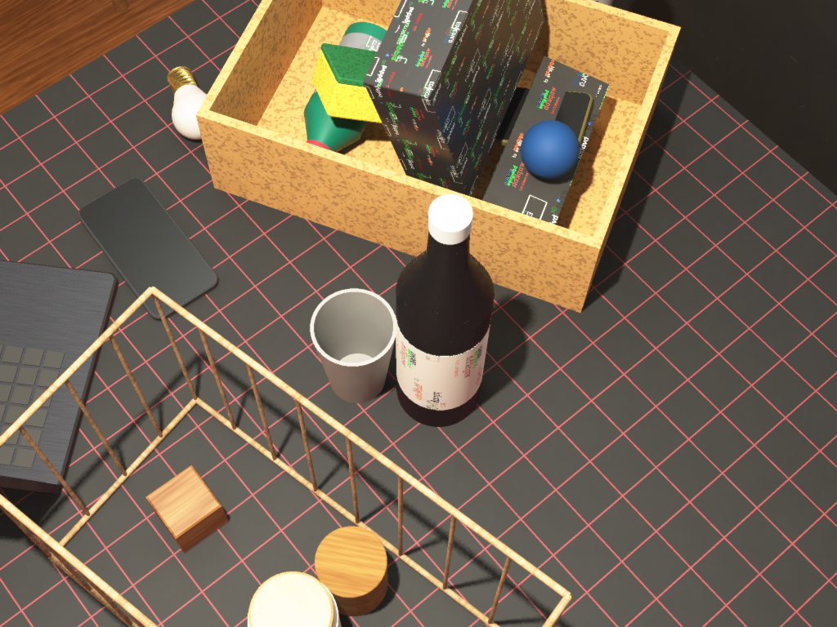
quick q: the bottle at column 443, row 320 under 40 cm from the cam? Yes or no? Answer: No
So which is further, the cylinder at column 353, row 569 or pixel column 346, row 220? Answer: Pixel column 346, row 220
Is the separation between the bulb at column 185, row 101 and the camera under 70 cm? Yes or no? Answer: No
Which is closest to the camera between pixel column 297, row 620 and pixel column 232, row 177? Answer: Pixel column 297, row 620
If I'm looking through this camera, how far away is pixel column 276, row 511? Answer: 101.7 cm
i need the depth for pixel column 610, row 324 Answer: 110.3 cm
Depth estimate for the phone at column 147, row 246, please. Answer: 112.5 cm
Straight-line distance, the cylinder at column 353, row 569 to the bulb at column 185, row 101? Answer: 50.1 cm
